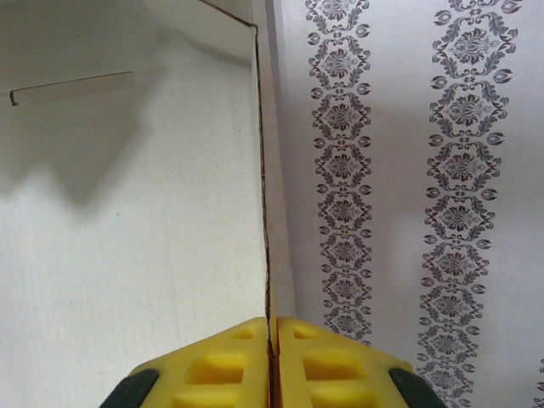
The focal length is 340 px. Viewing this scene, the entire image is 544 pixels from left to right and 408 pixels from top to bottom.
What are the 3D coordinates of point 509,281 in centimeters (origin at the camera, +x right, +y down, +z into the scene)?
(27.1, 8.5, 37.7)

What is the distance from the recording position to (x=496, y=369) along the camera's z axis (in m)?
0.42

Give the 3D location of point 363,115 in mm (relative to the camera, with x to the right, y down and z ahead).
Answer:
(105, -107, 385)

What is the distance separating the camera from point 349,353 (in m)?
0.07

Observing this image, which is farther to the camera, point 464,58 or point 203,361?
point 464,58

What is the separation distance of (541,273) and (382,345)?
0.725 feet

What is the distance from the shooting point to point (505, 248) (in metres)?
0.37

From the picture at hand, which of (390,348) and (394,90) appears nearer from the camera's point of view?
(394,90)

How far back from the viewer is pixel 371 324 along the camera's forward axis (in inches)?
18.75

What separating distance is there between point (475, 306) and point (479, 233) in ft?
0.32

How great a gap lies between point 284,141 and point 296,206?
89 millimetres

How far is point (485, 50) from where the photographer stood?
317 millimetres

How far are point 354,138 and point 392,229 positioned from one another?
123 mm

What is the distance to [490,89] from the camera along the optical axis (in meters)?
0.33

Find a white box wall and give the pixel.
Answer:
[127,213]

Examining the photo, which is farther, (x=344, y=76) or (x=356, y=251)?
(x=356, y=251)

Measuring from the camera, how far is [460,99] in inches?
13.36

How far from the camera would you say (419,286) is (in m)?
0.43
